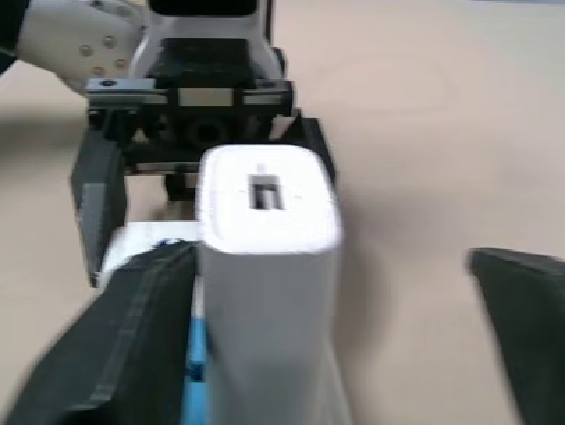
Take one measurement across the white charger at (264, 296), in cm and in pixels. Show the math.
Real span ≈ 2.3 cm
Opposite edges: (203, 296), (334, 296)
Span in the image = 334 − 203 = 131 px
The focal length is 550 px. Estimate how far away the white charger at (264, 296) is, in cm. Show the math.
Depth = focal length × real span / span in the image = 550 × 2.3 / 131 = 9.7 cm
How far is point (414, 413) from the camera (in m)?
0.160
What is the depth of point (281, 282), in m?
0.094
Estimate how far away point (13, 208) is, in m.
0.232
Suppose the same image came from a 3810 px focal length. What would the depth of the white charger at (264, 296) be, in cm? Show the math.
Depth = focal length × real span / span in the image = 3810 × 2.3 / 131 = 66.9 cm
